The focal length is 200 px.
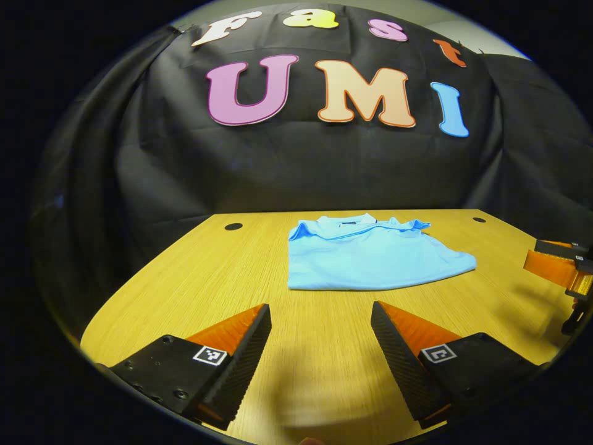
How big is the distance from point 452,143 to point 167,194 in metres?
1.097

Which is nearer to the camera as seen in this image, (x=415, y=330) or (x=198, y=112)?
(x=415, y=330)

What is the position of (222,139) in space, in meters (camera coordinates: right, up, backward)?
(-0.251, 0.306, -0.570)

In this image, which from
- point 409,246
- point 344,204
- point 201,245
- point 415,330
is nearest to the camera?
point 415,330

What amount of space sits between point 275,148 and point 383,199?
409 mm

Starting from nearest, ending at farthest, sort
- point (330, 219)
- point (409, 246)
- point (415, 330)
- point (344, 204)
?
point (415, 330)
point (409, 246)
point (330, 219)
point (344, 204)

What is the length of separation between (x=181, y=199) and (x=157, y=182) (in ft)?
0.460

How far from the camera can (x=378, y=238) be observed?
0.428 meters

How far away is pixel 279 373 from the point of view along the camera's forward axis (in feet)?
0.476

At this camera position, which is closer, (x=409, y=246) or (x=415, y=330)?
(x=415, y=330)

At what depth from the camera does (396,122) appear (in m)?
0.517

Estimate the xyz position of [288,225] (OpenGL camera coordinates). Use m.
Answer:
(-0.024, -0.009, -0.552)

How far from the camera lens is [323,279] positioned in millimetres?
298

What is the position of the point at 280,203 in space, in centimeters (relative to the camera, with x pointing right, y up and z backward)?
(-5.5, 7.3, -65.2)

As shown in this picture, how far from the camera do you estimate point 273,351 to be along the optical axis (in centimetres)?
17.6

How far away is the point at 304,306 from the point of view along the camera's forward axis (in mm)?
248

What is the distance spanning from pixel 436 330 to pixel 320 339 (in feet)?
0.481

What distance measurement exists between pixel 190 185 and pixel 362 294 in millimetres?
660

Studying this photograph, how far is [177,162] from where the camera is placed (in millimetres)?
592

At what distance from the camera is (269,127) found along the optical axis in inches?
21.78

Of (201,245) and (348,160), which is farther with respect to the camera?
(348,160)

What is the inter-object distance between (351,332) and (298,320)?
0.226 feet

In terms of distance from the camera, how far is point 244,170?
24.01 inches
